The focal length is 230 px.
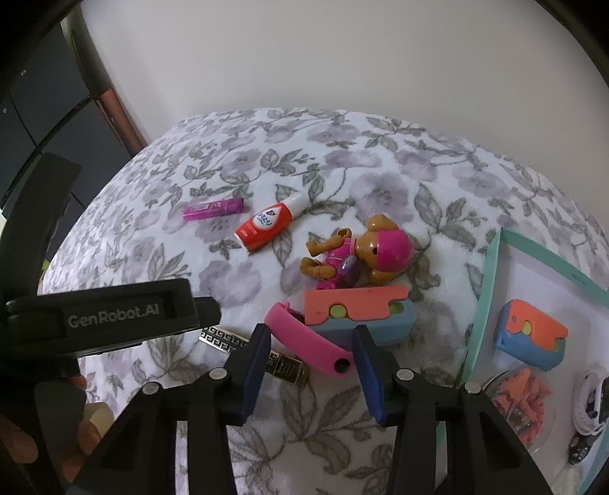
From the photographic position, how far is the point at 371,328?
129 millimetres

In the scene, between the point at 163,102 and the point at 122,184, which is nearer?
the point at 122,184

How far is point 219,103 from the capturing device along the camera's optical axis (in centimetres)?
49.8

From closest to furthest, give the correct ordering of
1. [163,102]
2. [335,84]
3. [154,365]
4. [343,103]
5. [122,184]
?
1. [154,365]
2. [335,84]
3. [343,103]
4. [122,184]
5. [163,102]

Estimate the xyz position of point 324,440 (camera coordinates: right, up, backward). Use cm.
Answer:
(1.0, -11.2, -12.3)

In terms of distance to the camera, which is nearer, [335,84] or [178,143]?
[335,84]

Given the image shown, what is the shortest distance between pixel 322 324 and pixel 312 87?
1.423 ft

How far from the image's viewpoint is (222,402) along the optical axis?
0.066 metres

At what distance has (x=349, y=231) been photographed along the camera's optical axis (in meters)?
0.190

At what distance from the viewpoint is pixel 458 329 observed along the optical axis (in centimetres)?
14.1

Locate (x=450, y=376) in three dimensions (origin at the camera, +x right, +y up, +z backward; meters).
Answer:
(0.097, -0.074, -0.127)

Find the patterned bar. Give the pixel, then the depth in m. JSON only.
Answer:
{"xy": [224, 340], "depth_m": 0.152}

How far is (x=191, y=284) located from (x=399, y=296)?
0.184 meters

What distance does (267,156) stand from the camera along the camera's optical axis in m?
0.297

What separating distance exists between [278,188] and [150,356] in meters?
0.224

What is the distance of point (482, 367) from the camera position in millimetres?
120

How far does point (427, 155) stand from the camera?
24.2 cm

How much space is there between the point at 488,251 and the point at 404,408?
6.58 inches
